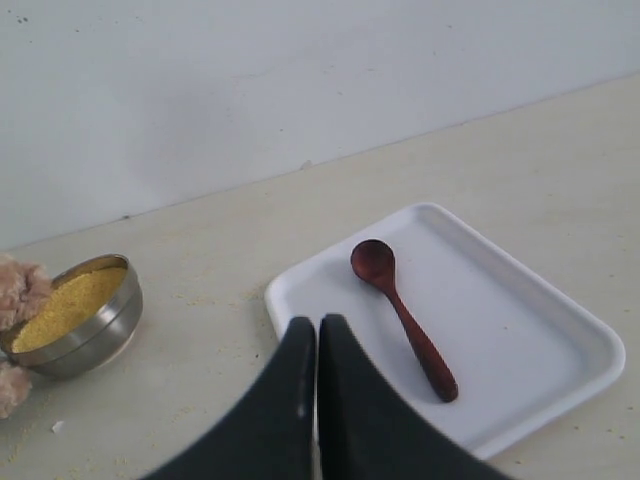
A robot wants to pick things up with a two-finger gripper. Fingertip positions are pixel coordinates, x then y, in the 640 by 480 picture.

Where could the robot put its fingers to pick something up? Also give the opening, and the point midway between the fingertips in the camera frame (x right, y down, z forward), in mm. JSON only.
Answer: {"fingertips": [[384, 323], [419, 304]], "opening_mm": 32, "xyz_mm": [68, 77, 402]}

